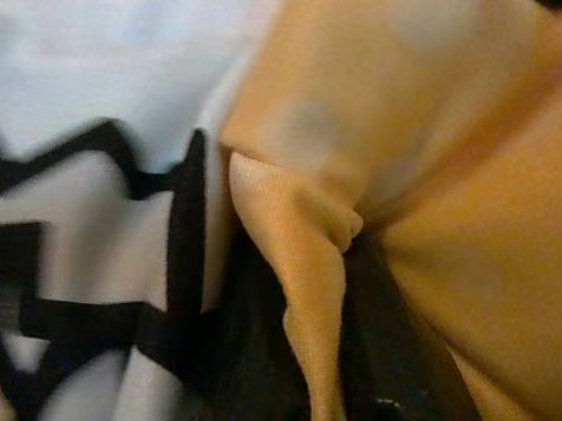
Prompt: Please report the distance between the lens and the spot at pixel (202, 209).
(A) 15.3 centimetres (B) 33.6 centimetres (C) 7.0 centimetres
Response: (C) 7.0 centimetres

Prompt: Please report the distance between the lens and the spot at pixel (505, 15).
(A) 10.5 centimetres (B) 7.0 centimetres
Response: (B) 7.0 centimetres

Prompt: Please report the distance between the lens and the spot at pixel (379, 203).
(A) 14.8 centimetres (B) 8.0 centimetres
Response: (B) 8.0 centimetres

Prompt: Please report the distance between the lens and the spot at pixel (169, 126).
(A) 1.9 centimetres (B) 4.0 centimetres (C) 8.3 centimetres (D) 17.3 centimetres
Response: (C) 8.3 centimetres

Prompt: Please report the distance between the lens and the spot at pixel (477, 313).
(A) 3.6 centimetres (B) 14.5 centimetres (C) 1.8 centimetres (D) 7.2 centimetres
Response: (D) 7.2 centimetres

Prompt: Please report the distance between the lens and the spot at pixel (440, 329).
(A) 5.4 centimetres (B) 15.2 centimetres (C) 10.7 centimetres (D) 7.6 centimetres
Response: (D) 7.6 centimetres

